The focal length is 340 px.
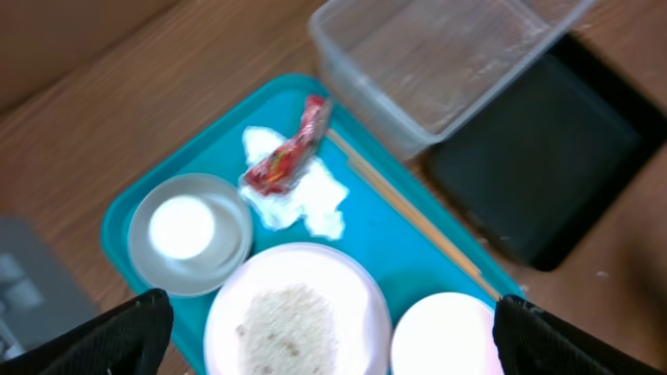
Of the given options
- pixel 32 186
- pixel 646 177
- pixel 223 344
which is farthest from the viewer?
pixel 646 177

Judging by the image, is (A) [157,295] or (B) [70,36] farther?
(B) [70,36]

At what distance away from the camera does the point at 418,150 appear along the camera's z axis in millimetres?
367

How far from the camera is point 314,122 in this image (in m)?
0.381

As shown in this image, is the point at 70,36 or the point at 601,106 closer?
the point at 70,36

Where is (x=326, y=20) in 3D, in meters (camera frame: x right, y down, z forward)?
(-0.008, -0.172, 0.344)

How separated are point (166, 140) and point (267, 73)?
14.9 cm

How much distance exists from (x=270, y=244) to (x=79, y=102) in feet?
0.962

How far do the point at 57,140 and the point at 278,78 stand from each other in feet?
0.888

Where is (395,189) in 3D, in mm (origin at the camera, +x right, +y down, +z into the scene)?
(72, 1, 398)

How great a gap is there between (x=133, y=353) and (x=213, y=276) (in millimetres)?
271

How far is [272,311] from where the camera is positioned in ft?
1.158

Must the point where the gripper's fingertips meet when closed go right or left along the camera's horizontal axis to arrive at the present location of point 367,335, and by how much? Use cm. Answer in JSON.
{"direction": "right", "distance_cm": 3.5}

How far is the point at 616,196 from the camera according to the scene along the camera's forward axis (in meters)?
0.386

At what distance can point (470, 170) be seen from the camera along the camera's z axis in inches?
16.23

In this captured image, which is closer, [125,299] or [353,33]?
[125,299]

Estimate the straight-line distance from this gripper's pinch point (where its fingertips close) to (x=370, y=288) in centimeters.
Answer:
27.1

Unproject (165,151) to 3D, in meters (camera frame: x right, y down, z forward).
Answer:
(-0.201, -0.044, 0.400)

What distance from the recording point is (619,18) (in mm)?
488

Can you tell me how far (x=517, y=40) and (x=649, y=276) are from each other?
34.0 cm

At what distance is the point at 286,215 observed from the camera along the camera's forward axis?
36.6cm

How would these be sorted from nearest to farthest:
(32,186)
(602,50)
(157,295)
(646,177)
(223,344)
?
(157,295) < (223,344) < (32,186) < (646,177) < (602,50)

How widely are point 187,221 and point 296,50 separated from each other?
0.880 ft

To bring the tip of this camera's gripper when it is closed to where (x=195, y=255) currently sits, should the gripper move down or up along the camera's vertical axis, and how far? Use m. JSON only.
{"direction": "down", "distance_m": 0.026}

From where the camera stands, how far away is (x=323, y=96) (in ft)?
1.366

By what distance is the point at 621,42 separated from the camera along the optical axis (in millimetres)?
478

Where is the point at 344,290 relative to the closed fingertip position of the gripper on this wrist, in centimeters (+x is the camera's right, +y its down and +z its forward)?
(1.2, 7.4, 26.3)
